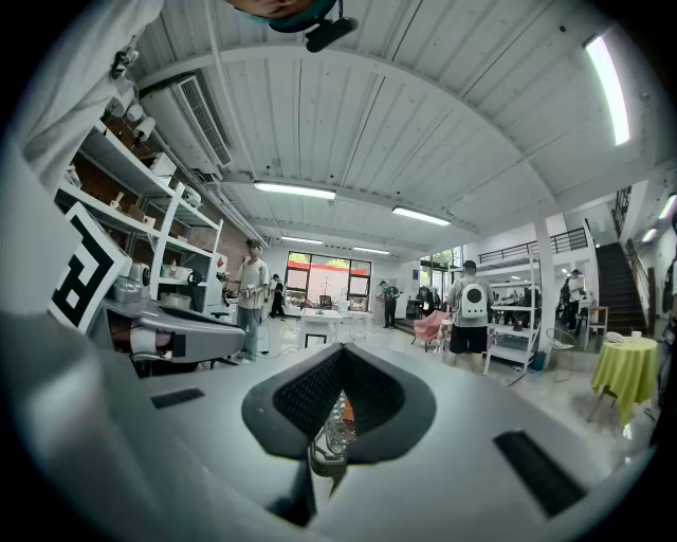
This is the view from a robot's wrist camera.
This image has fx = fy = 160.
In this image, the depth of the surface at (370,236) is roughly 4.7 m.
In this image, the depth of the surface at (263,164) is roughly 2.1 m.
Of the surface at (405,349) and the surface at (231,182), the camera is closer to the surface at (231,182).
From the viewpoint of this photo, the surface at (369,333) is 4.3 m away.
